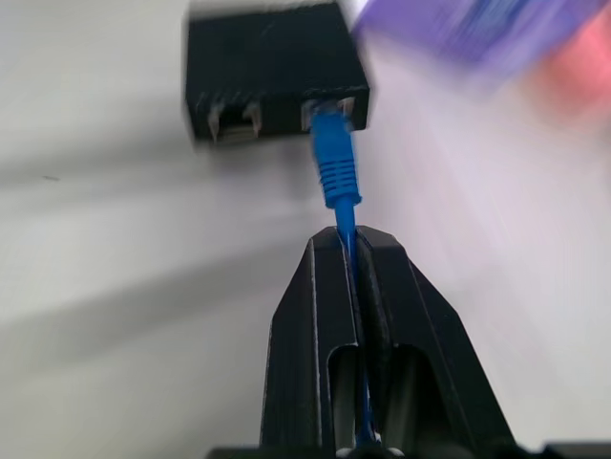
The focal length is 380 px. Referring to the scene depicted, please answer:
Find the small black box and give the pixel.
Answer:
[271,62]

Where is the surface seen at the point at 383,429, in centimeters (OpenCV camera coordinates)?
(1.5, 3.5, 6.6)

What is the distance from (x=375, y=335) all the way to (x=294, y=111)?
0.227ft

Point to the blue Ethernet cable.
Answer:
[335,166]

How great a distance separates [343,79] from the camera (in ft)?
0.354

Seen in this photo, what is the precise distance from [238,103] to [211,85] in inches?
0.43

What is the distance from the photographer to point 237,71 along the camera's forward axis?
4.27 inches

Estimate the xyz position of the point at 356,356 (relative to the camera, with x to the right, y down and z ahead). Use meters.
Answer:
(0.009, 0.021, 0.062)

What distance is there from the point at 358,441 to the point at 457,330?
0.026 m

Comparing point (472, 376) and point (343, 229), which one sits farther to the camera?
point (343, 229)

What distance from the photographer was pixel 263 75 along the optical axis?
10.8cm

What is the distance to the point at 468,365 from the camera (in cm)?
6.1

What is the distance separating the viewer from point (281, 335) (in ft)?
0.208

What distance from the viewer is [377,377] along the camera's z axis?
6.5cm

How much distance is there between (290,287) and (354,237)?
2.4cm

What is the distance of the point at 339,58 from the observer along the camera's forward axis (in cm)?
11.2

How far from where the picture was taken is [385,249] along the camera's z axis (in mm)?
78
